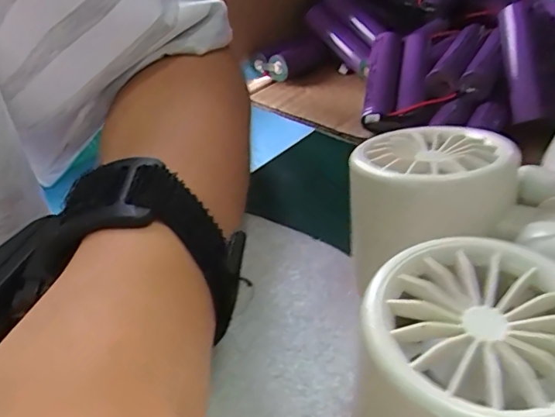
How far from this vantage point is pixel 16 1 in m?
0.180

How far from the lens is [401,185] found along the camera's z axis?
0.159 meters

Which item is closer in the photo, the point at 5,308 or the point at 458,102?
the point at 5,308

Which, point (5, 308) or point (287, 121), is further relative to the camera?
point (287, 121)

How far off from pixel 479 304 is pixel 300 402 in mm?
69

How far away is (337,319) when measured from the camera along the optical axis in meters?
0.182

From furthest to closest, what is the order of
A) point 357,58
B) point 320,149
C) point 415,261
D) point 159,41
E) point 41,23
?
1. point 357,58
2. point 320,149
3. point 159,41
4. point 41,23
5. point 415,261

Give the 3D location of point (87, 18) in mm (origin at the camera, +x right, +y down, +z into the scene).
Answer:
(-75, -75, 199)

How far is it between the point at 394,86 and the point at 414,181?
152 mm

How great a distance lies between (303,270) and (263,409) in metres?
0.064

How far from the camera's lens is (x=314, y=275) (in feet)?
0.664

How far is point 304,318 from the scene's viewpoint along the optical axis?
183 mm

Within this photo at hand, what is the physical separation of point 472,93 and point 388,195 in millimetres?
150

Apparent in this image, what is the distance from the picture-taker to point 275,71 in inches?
13.93

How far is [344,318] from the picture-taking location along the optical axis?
0.597ft

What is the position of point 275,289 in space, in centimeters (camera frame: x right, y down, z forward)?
(-0.1, 3.1, 19.5)

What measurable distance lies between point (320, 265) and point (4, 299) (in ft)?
0.377

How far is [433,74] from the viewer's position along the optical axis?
278 millimetres

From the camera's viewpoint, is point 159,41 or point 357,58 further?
point 357,58

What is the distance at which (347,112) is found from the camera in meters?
0.318

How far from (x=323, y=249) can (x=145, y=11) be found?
125 mm

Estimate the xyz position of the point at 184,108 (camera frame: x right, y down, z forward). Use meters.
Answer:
(-0.041, -0.044, 0.224)

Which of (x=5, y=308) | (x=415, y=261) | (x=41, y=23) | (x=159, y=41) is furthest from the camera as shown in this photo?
(x=159, y=41)
